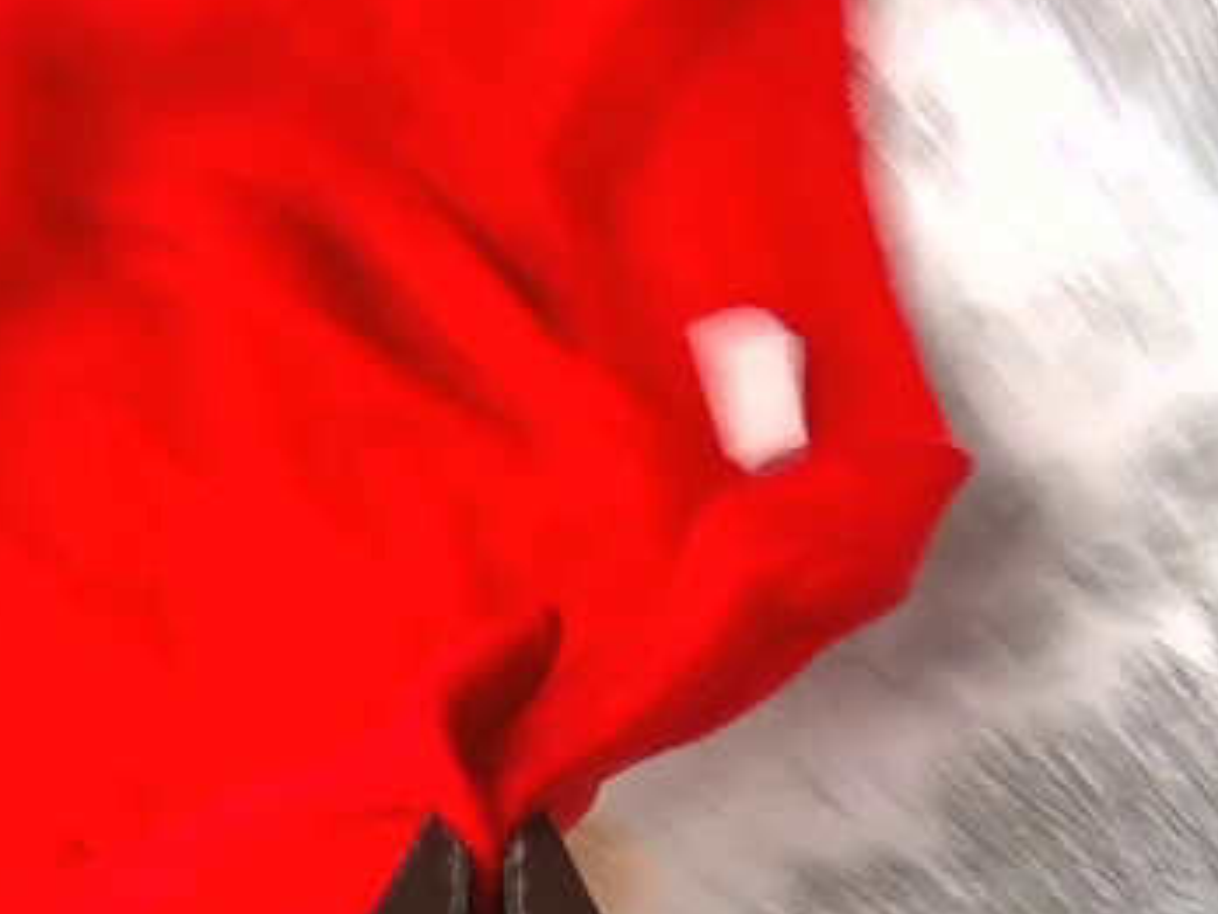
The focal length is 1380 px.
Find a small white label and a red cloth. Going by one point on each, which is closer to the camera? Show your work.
Small white label: pixel (750, 355), depth ≈ 24.1 cm
Red cloth: pixel (250, 502), depth ≈ 31.5 cm
Comparison: 24.1 < 31.5
Closer: small white label
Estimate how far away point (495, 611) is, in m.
0.279
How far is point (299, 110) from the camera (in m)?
0.292
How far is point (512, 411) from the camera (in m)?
0.272
